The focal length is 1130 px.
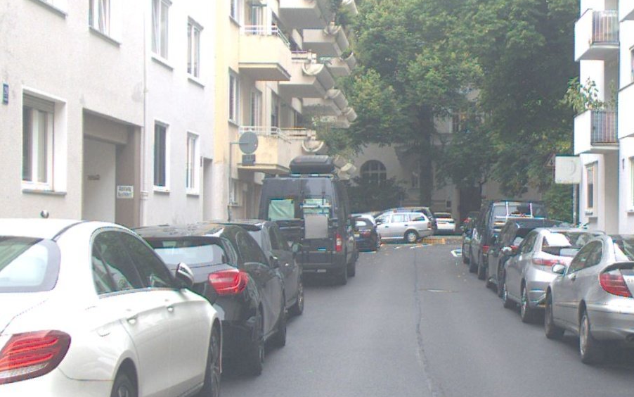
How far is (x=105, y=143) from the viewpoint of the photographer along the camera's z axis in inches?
901

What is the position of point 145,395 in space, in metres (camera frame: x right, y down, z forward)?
(-0.99, 1.08, 6.69)

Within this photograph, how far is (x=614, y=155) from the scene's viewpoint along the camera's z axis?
32613mm

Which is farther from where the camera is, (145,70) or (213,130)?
(213,130)

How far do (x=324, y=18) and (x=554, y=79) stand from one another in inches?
377

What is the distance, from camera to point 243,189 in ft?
116

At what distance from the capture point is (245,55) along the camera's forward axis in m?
34.4

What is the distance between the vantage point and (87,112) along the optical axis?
2067cm

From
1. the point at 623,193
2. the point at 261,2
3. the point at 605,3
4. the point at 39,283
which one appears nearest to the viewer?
the point at 39,283

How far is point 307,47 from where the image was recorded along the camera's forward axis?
53098 mm

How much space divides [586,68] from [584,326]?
2449cm

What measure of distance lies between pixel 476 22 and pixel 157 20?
17.9 meters

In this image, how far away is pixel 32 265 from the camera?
6202mm

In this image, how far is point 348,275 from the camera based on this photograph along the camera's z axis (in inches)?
1020

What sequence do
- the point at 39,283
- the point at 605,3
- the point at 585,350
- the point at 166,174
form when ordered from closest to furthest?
1. the point at 39,283
2. the point at 585,350
3. the point at 166,174
4. the point at 605,3

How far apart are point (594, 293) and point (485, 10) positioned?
2976 cm

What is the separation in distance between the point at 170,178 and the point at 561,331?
13549mm

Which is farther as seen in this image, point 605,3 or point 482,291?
point 605,3

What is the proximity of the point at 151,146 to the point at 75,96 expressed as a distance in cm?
534

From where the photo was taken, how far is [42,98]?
1817 centimetres

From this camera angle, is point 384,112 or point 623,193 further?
point 384,112

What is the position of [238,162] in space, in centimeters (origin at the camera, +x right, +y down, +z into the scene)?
(-231, -103, 3427)

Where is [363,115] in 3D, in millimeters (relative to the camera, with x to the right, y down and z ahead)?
(2818, -4794, 69332)
